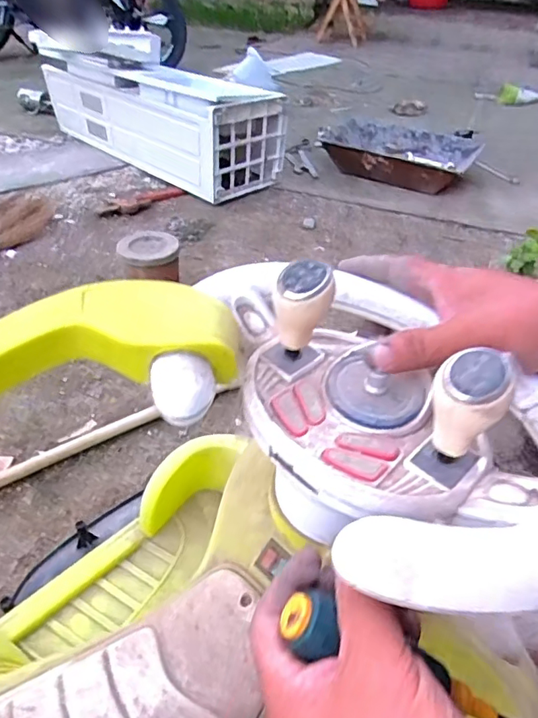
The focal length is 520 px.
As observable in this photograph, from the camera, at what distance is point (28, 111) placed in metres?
1.95

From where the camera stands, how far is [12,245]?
1252mm

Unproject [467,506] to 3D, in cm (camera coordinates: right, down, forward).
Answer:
(10.2, 7.6, 26.8)

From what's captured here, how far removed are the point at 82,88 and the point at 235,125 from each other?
57.6 centimetres

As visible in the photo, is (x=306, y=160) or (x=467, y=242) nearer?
(x=467, y=242)

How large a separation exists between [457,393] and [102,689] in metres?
0.28

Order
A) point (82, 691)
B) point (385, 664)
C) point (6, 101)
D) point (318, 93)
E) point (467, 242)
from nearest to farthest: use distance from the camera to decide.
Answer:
point (385, 664) < point (82, 691) < point (467, 242) < point (6, 101) < point (318, 93)

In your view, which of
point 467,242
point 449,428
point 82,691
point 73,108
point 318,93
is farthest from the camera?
point 318,93

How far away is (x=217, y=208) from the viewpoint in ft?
4.87

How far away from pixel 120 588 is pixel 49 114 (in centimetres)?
185.1

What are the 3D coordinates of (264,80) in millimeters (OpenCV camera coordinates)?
(-20, -1131, 2122)

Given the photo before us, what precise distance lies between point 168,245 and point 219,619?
0.81 m

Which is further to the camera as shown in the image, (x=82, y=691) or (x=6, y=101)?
(x=6, y=101)

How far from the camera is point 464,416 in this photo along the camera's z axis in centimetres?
24.2

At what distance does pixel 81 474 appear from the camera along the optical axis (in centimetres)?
77.5

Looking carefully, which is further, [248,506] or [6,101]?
[6,101]

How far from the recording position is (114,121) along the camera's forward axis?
1.63 meters

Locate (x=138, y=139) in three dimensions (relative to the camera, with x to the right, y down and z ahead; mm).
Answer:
(-390, -656, 1561)

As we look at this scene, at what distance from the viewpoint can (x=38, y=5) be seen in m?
2.29

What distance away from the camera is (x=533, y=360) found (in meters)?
0.29

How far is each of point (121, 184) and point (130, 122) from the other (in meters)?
0.18

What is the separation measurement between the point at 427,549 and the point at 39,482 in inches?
26.41

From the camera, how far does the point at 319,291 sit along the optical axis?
0.29 metres
